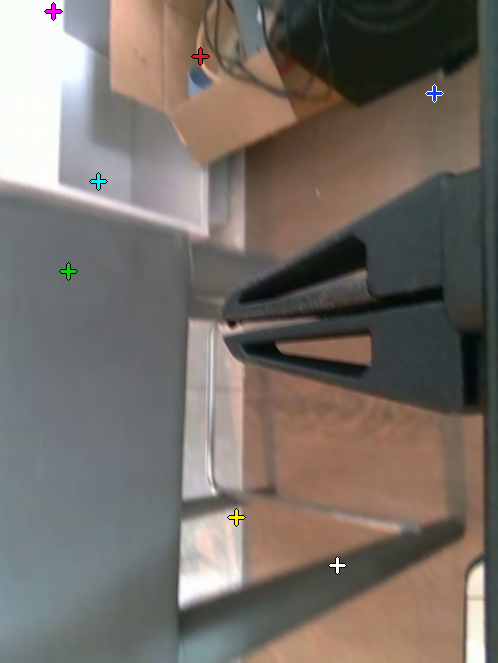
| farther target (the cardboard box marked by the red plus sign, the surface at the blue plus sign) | the cardboard box marked by the red plus sign |
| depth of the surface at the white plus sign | 51.7 centimetres |
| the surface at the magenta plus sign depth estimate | 86.5 centimetres |
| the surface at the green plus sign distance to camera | 29.7 centimetres |
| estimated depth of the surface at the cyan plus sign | 128.2 centimetres |
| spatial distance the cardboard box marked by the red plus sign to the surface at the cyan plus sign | 47.3 centimetres |
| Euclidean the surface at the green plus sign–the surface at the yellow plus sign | 94.3 centimetres |
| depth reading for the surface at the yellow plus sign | 108.9 centimetres |
